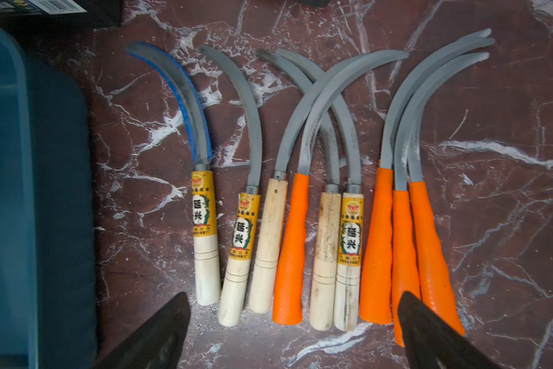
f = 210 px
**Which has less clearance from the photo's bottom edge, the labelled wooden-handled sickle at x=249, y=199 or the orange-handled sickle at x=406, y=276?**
the orange-handled sickle

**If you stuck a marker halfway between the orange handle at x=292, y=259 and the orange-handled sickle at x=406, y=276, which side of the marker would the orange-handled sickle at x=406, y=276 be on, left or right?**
right

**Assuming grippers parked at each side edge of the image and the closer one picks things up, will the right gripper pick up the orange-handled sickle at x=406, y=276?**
yes

